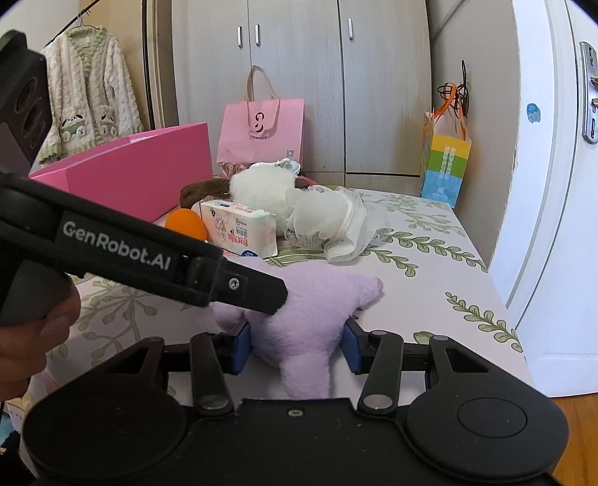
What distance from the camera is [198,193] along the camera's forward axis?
0.869 feet

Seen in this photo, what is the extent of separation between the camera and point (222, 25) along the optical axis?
794 millimetres

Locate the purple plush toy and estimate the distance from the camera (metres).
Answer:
(299,318), 0.124 metres

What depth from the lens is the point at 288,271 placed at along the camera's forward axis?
14.6 centimetres

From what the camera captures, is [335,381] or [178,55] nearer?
[335,381]

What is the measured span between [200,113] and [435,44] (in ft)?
3.318

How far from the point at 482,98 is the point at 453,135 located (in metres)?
0.137

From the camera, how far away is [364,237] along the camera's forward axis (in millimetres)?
228

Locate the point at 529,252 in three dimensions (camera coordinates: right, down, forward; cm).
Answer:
(49.0, -1.3, 42.8)

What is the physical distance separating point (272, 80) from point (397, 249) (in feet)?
3.146

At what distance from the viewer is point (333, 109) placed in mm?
939

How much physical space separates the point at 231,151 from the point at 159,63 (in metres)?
0.707

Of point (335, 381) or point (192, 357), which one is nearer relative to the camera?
point (192, 357)

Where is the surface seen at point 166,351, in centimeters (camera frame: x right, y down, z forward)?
(-4.4, 3.2, 8.5)

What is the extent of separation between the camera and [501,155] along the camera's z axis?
41.7 cm

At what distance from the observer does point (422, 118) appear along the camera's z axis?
35.28 inches

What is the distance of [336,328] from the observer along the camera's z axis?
0.129m

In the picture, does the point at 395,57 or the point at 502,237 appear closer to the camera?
the point at 502,237
